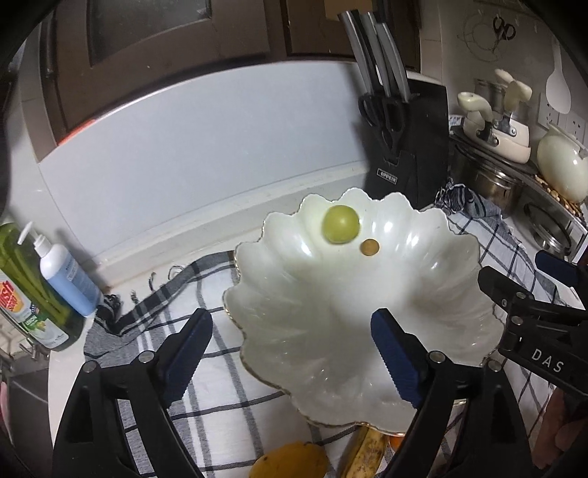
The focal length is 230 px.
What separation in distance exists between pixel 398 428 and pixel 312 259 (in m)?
0.218

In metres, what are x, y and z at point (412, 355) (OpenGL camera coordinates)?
(0.045, -0.040, -0.070)

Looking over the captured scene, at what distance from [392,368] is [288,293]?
18.4 cm

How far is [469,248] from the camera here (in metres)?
0.210

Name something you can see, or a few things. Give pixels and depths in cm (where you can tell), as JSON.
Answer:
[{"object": "white scalloped bowl", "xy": [433, 293], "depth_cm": 23.4}, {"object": "yellow-orange fruit", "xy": [290, 461]}, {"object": "spotted banana", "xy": [363, 454]}, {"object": "green round fruit", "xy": [340, 224], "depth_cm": 28.0}, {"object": "checked cloth", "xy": [221, 368], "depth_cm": 20.8}, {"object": "small brownish fruit", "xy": [369, 247], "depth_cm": 28.8}]

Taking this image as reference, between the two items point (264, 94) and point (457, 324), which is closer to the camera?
point (457, 324)

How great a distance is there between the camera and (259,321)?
20.7cm

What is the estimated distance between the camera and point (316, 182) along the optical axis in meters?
0.370

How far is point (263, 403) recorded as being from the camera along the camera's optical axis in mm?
179

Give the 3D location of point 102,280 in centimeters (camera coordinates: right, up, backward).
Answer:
(-32.5, -5.3, -28.5)

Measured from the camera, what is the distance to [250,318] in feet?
0.651

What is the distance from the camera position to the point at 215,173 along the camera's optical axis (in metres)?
0.299

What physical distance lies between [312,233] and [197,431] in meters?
0.270

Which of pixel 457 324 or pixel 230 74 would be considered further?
pixel 230 74

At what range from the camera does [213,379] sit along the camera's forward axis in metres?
0.199

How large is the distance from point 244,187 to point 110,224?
0.223 meters

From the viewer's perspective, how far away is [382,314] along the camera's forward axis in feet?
0.327

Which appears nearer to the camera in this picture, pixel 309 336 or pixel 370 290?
pixel 309 336
